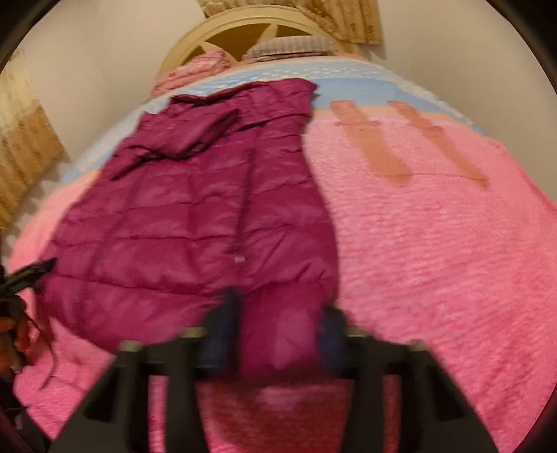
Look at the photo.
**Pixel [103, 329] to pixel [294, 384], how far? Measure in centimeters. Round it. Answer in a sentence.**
The 3D distance between pixel [103, 329] and pixel [294, 384] comes to 13 cm.

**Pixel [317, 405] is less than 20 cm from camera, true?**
yes

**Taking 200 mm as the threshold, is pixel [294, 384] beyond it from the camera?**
no

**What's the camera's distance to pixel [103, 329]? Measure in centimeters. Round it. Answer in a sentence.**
Seen from the camera, pixel [103, 329] lies at a depth of 10 cm.

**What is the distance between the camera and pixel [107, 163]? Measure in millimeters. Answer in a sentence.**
In camera coordinates, pixel [107, 163] has a depth of 320 mm.

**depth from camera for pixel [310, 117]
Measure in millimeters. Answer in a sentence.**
The distance from the camera to pixel [310, 117] is 269 mm.

